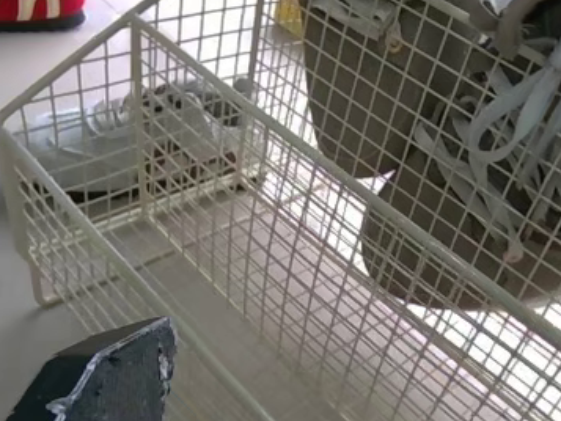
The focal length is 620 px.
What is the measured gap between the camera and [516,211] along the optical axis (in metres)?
0.246

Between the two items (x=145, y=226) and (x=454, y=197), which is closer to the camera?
(x=454, y=197)

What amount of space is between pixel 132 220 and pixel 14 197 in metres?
0.105

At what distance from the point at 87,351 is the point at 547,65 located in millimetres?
185

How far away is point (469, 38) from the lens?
0.787ft

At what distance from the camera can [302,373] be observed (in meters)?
0.316

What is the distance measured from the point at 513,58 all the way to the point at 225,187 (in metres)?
0.234

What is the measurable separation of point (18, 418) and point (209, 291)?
28.6cm

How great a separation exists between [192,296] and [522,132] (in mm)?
203

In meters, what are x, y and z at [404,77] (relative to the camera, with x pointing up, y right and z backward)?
(0.058, 0.055, -0.273)

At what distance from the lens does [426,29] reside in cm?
25.5

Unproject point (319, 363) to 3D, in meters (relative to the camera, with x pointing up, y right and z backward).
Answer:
(-0.082, 0.021, -0.322)

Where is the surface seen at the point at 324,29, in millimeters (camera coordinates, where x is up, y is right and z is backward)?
(85, 21, -297)

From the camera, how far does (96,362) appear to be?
0.078 m

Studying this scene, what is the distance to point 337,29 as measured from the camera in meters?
0.294

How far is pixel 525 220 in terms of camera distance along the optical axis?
0.790ft

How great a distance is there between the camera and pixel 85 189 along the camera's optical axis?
378 millimetres

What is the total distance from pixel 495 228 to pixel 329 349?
0.119m

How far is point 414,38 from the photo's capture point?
26.2 centimetres
